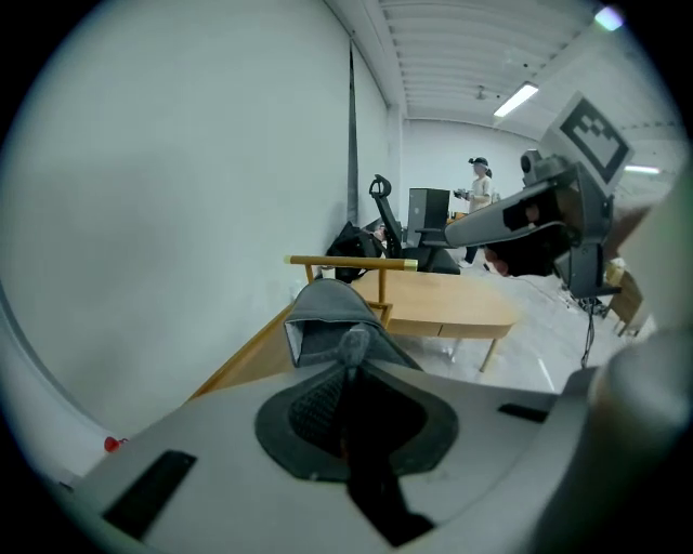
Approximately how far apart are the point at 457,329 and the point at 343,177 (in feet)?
4.372

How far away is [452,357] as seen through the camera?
96.0 centimetres

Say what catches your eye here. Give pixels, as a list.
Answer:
- slipper [330, 315]

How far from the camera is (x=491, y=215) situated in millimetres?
108

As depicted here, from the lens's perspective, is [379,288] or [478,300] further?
[478,300]

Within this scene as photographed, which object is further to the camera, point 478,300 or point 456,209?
point 456,209

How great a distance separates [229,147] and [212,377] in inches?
24.21

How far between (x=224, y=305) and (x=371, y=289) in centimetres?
72.9

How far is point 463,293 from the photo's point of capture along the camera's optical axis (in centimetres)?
85.0

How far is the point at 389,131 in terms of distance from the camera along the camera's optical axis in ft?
7.358

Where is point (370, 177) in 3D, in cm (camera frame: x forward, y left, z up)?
(167.0, -23.0, 115.2)

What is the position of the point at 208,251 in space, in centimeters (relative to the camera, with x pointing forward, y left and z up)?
(36.2, 39.1, 7.6)

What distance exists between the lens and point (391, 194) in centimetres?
274.3

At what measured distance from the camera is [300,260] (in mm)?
491

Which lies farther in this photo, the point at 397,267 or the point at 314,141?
the point at 314,141

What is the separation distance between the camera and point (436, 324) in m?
0.688

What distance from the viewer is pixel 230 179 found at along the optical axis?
38.1cm

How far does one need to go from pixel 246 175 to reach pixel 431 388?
662mm
